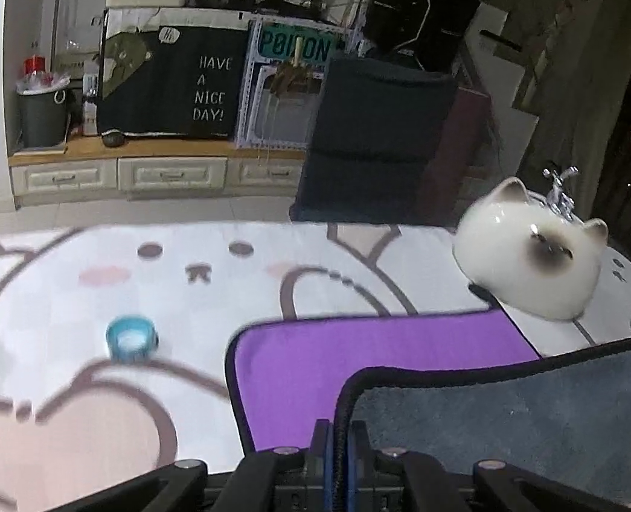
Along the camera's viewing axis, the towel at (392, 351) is 14.0 inches out.
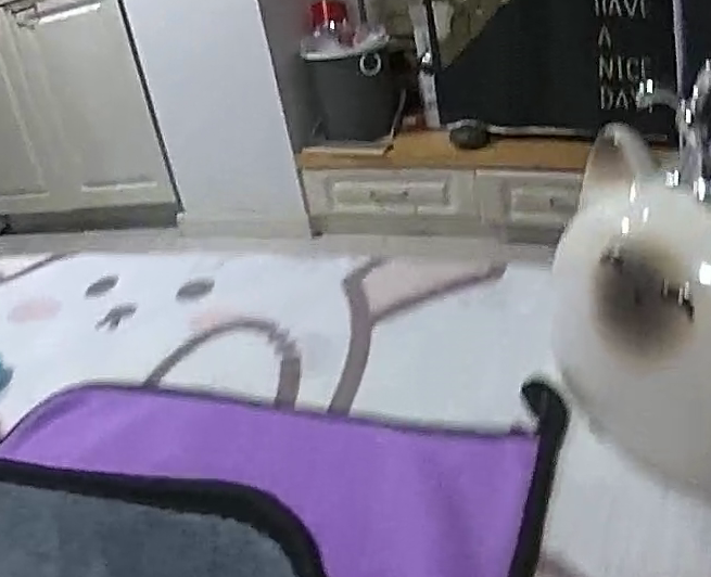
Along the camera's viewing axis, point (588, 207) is 13.9 inches out.
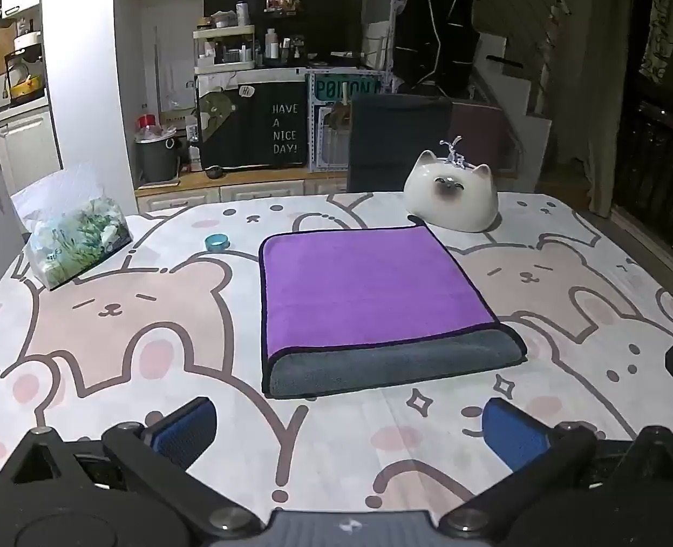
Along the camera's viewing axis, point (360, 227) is 27.3 inches out.
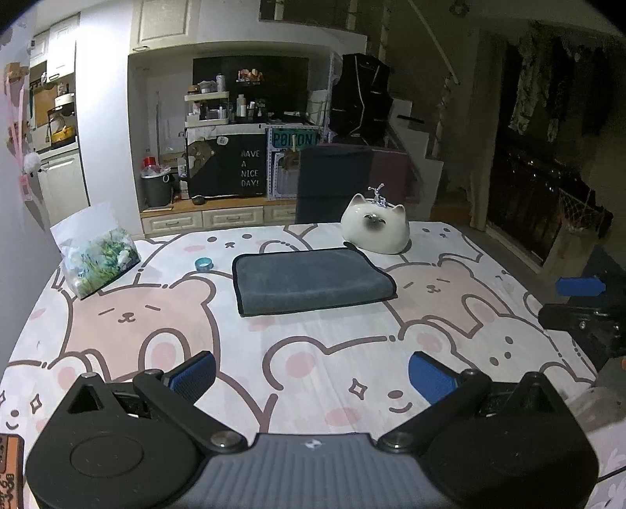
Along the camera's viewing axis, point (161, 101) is 71.9 inches out.
